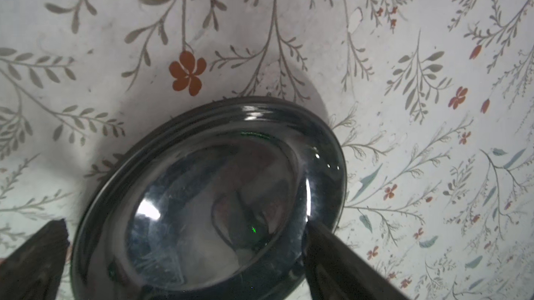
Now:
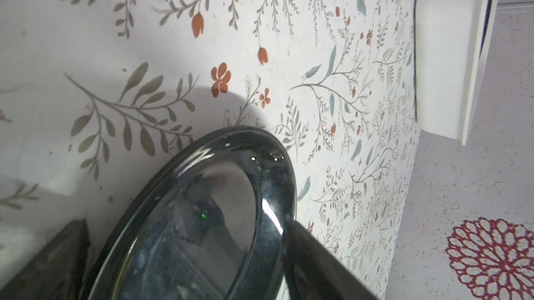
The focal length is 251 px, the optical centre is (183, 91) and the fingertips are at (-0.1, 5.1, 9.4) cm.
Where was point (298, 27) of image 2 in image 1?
[514, 108]
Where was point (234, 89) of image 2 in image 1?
[458, 112]
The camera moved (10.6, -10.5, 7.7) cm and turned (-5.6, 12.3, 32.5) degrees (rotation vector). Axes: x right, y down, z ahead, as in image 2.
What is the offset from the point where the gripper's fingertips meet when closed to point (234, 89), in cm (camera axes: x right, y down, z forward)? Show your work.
Match in image 1: (458, 112)
Lens distortion: small
With the camera's turn undone = (458, 112) rotated by (5.6, -12.3, -32.5) degrees = (336, -28)
Shift in y = -28 - 89 = -117 px
Pixels from centre = -28 - 91 = -119 px
Depth = (focal length * move down - pixels from centre * move ahead) / shift = (251 * (-10.5) - (-119) * 7.7) / (-117) = (-2635.5 - (-916.3)) / (-117) = -1719.2 / (-117) = 14.7 cm
Right of the camera = (x - centre x) * depth / focal length = (234 - 183) * 14.7 / 251 = 3.0 cm
Down from the camera = (y - centre y) * depth / focal length = (89 - 91) * 14.7 / 251 = -0.1 cm
From the fingertips = (right, down, depth) - fingertips = (3.0, -0.1, 14.7) - (-0.1, 5.1, 9.4) = (3.1, -5.2, 5.3) cm
Between the fingers? no
